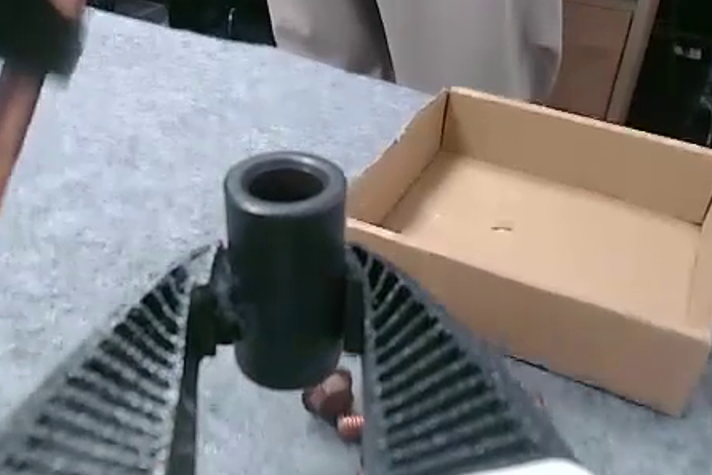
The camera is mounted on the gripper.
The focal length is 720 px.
the black sleeve grasp width (inches) = 1
the black sleeve depth estimate (inches) = 4
